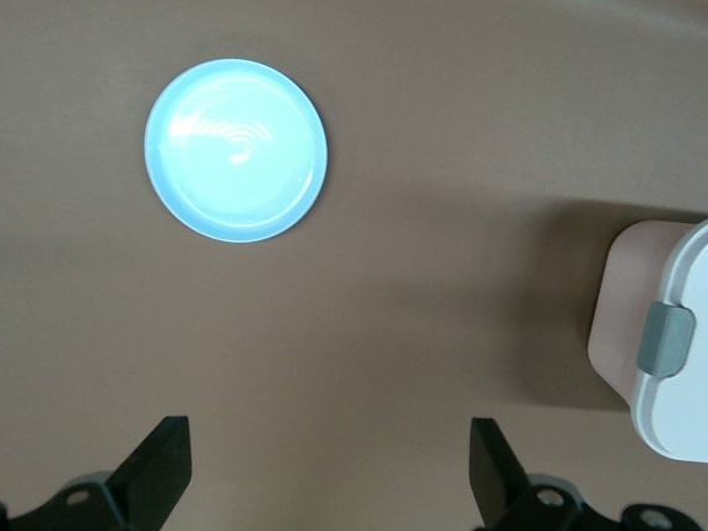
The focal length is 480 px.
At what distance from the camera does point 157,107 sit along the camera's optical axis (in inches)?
18.87

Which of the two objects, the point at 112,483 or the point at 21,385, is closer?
the point at 112,483

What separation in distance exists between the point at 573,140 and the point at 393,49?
0.223 meters

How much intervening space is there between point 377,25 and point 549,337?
0.407 metres

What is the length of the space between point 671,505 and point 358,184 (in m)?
0.603

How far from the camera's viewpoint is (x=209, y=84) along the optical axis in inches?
19.12

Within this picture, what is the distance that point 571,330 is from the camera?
57.1 cm

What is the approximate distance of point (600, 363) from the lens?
0.536 m

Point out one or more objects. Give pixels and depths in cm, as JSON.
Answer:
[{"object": "grey latch", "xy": [669, 340], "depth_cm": 40.6}, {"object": "blue plate", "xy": [236, 151], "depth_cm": 50.4}]

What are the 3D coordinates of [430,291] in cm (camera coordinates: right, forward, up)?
(8.8, 55.2, -3.0)

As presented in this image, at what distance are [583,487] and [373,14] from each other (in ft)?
2.083

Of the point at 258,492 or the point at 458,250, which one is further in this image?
the point at 258,492

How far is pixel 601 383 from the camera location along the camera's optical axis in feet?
1.930

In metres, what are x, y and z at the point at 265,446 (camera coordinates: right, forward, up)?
(-0.108, 0.583, -0.223)

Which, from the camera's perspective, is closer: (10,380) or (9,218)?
(9,218)

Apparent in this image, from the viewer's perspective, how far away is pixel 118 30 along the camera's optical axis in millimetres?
479

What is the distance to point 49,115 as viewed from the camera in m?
0.492

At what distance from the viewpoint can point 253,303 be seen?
21.43 inches
